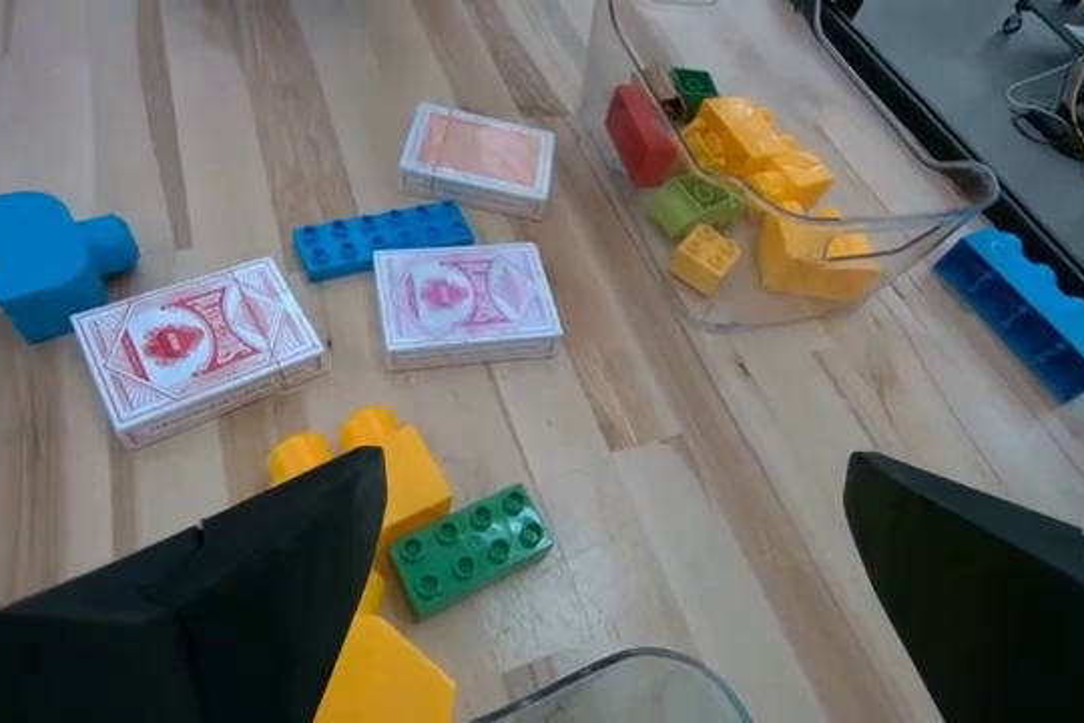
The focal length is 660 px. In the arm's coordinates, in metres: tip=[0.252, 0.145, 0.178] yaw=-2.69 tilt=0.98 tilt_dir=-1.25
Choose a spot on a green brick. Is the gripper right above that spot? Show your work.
Green brick: at (474, 543)
Spot straight below the gripper: (492, 676)
Gap right in the picture ≈ -0.012 m
Gap up in the picture ≈ 0.048 m
Picture right, in the arm's axes = (cos(yaw), sin(yaw)) = (cos(-2.69), sin(-2.69)) = (-0.900, -0.436)
Picture up, in the arm's axes = (-sin(yaw), cos(yaw)) = (0.436, -0.900)
Move = gap right * picture right + gap up * picture up = -0.012 * (-0.900, -0.436) + 0.048 * (0.436, -0.900) = (0.032, -0.038) m
New position = tip + move = (0.252, 0.145) + (0.032, -0.038) = (0.284, 0.107) m
Length of the move = sqrt(0.032^2 + (-0.038)^2) = 0.050 m
Lined up (within 0.02 m)? 0.050 >= 0.02, so no
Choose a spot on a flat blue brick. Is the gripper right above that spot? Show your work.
Flat blue brick: at (388, 237)
Spot straight below the gripper: (492, 676)
Gap right in the picture ≈ -0.074 m
Gap up in the picture ≈ 0.220 m
Picture right, in the arm's axes = (cos(yaw), sin(yaw)) = (cos(-2.69), sin(-2.69)) = (-0.900, -0.436)
Picture up, in the arm's axes = (-sin(yaw), cos(yaw)) = (0.436, -0.900)
Move = gap right * picture right + gap up * picture up = -0.074 * (-0.900, -0.436) + 0.220 * (0.436, -0.900) = (0.163, -0.166) m
New position = tip + move = (0.252, 0.145) + (0.163, -0.166) = (0.415, -0.021) m
Length of the move = sqrt(0.163^2 + (-0.166)^2) = 0.233 m
Lined up (within 0.02 m)? 0.233 >= 0.02, so no
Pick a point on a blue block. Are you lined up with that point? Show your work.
Blue block: at (39, 256)
Spot straight below the gripper: (492, 676)
Gap right in the picture ≈ -0.217 m
Gap up in the picture ≈ 0.157 m
Picture right, in the arm's axes = (cos(yaw), sin(yaw)) = (cos(-2.69), sin(-2.69)) = (-0.900, -0.436)
Picture up, in the arm's axes = (-sin(yaw), cos(yaw)) = (0.436, -0.900)
Move = gap right * picture right + gap up * picture up = -0.217 * (-0.900, -0.436) + 0.157 * (0.436, -0.900) = (0.264, -0.047) m
New position = tip + move = (0.252, 0.145) + (0.264, -0.047) = (0.516, 0.098) m
Length of the move = sqrt(0.264^2 + (-0.047)^2) = 0.268 m
Lined up (within 0.02 m)? 0.268 >= 0.02, so no
